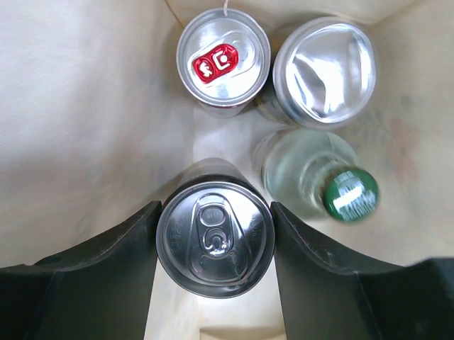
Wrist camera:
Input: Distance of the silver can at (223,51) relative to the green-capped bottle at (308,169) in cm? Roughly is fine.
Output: 8 centimetres
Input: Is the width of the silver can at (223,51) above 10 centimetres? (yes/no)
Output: no
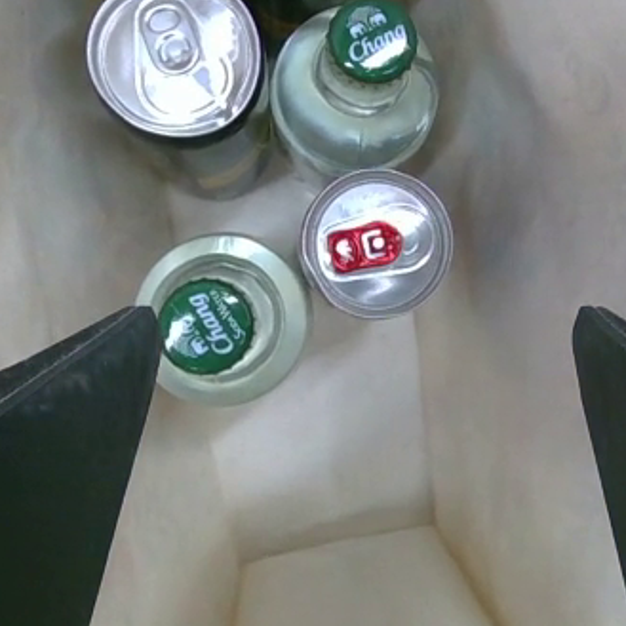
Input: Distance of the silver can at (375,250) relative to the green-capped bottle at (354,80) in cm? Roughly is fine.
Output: 6 centimetres
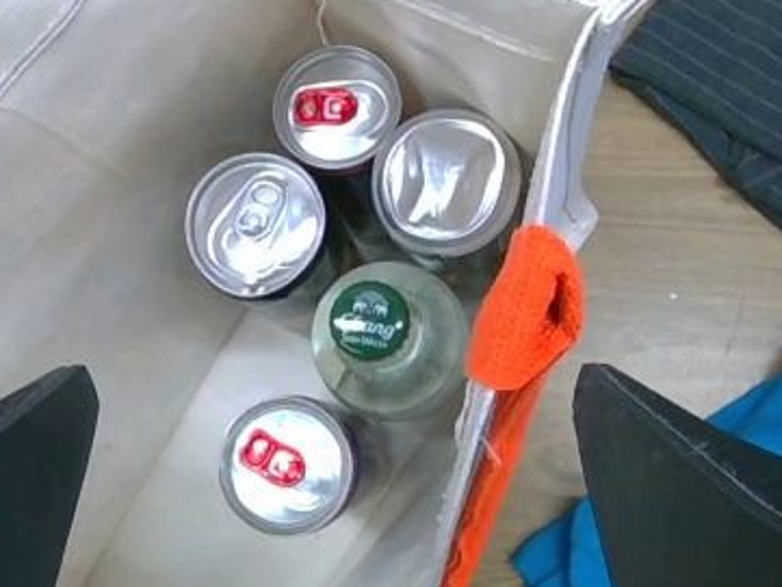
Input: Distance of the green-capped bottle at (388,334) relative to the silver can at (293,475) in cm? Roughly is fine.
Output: 7 centimetres
